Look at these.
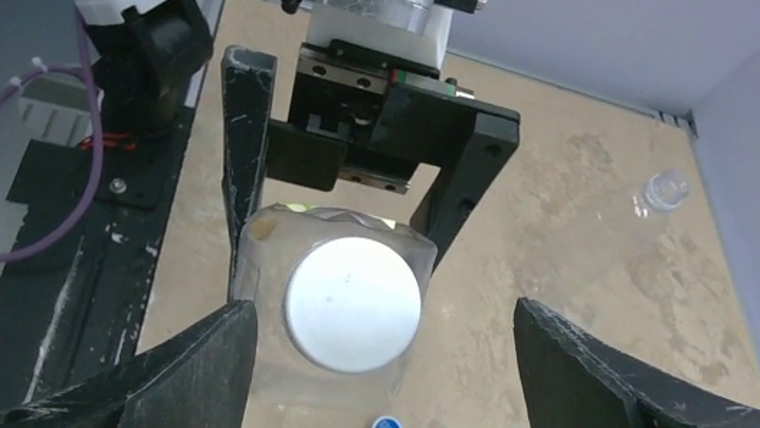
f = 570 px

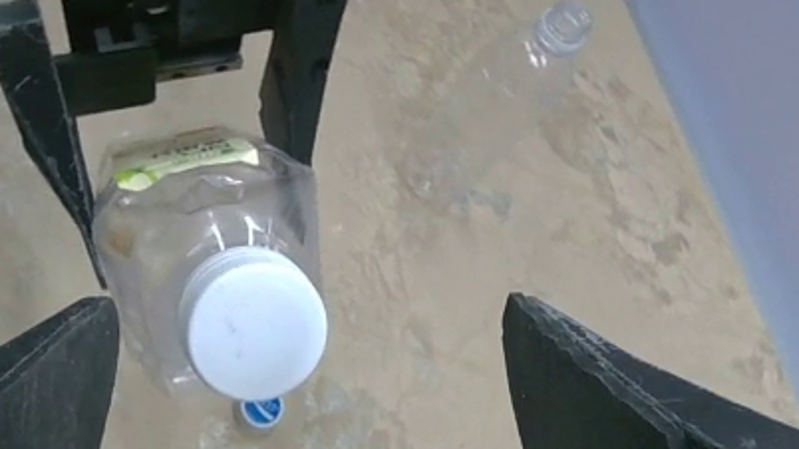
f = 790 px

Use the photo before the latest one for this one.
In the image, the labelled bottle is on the right.
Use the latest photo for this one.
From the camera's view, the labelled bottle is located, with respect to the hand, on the left.
